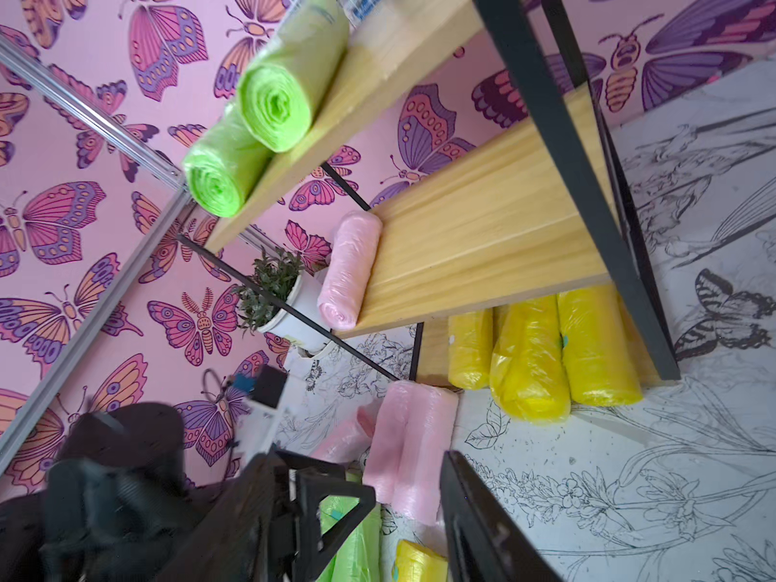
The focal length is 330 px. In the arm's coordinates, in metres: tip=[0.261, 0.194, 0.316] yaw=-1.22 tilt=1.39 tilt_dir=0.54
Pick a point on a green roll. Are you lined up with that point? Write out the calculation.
Green roll: at (283, 83)
Going straight down, the gripper lands: below the picture
Gap right in the picture ≈ 0.008 m
Gap up in the picture ≈ 0.182 m
Picture right, in the arm's axes = (cos(yaw), sin(yaw)) = (cos(-1.22), sin(-1.22)) = (0.344, -0.939)
Picture up, in the arm's axes = (-sin(yaw), cos(yaw)) = (0.939, 0.344)
Move = gap right · picture right + gap up · picture up = 0.008 · (0.344, -0.939) + 0.182 · (0.939, 0.344) = (0.174, 0.055) m
Target = tip + move = (0.261, 0.194) + (0.174, 0.055) = (0.435, 0.249) m
Length of the move = √(0.174² + 0.055²) = 0.182 m
Lined up (within 0.02 m)? 0.182 ≥ 0.02, so no
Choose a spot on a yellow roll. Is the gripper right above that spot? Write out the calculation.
Yellow roll: at (597, 362)
Going straight down, the gripper lands: below the picture
Gap right in the picture ≈ 0.050 m
Gap up in the picture ≈ 0.140 m
Picture right, in the arm's axes = (cos(yaw), sin(yaw)) = (cos(-1.22), sin(-1.22)) = (0.344, -0.939)
Picture up, in the arm's axes = (-sin(yaw), cos(yaw)) = (0.939, 0.344)
Move = gap right · picture right + gap up · picture up = 0.050 · (0.344, -0.939) + 0.140 · (0.939, 0.344) = (0.149, 0.001) m
Target = tip + move = (0.261, 0.194) + (0.149, 0.001) = (0.410, 0.195) m
Length of the move = √(0.149² + 0.001²) = 0.149 m
Lined up (within 0.02 m)? 0.149 ≥ 0.02, so no
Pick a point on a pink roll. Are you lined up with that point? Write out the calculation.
Pink roll: at (358, 231)
Going straight down, the gripper lands: below the picture
Gap right in the picture ≈ -0.082 m
Gap up in the picture ≈ 0.297 m
Picture right, in the arm's axes = (cos(yaw), sin(yaw)) = (cos(-1.22), sin(-1.22)) = (0.344, -0.939)
Picture up, in the arm's axes = (-sin(yaw), cos(yaw)) = (0.939, 0.344)
Move = gap right · picture right + gap up · picture up = -0.082 · (0.344, -0.939) + 0.297 · (0.939, 0.344) = (0.251, 0.179) m
Target = tip + move = (0.261, 0.194) + (0.251, 0.179) = (0.512, 0.373) m
Length of the move = √(0.251² + 0.179²) = 0.308 m
Lined up (within 0.02 m)? 0.308 ≥ 0.02, so no
